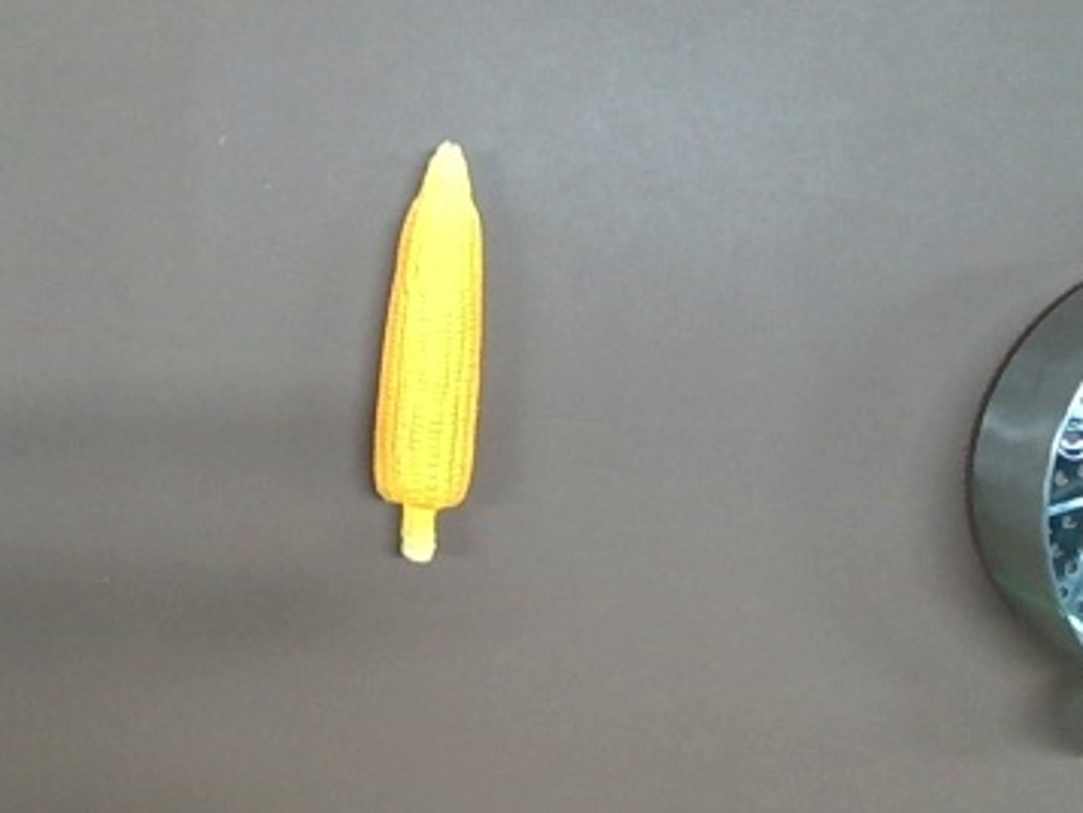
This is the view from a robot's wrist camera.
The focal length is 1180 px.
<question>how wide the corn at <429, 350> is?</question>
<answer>approximately 0.053 m</answer>
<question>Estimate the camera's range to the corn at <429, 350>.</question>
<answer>approximately 0.578 m</answer>
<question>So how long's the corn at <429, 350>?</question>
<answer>approximately 0.212 m</answer>
